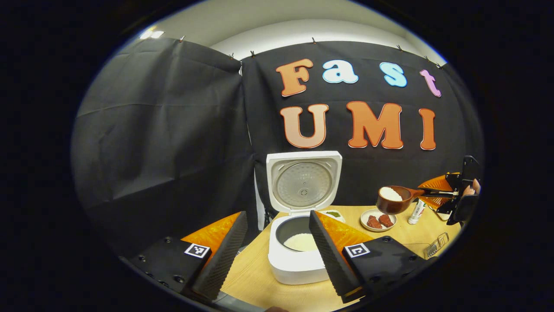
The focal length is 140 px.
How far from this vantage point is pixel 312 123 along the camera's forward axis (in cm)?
83.5

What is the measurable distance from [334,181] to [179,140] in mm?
694

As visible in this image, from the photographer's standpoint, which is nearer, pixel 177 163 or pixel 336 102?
pixel 177 163

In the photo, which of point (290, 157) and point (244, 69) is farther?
point (244, 69)

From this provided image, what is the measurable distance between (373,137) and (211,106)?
3.241 ft

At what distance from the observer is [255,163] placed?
44.44 inches

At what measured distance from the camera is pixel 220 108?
0.802 m

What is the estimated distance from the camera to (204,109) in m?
0.689

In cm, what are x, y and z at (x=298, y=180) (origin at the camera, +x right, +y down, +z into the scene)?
(7.4, 8.2, 43.8)

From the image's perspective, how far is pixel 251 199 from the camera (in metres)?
1.093

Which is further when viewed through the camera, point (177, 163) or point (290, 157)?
point (177, 163)

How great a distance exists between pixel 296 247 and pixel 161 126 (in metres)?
0.788

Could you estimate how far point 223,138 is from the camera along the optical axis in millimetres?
830

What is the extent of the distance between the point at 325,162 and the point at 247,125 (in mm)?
832

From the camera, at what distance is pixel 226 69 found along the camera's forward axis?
858mm

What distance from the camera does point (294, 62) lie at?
0.808m

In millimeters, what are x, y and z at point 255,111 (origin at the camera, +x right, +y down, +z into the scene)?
(-168, -425, 1040)

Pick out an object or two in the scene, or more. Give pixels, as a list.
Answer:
- worktop (255, 277)
- rice cooker (296, 264)
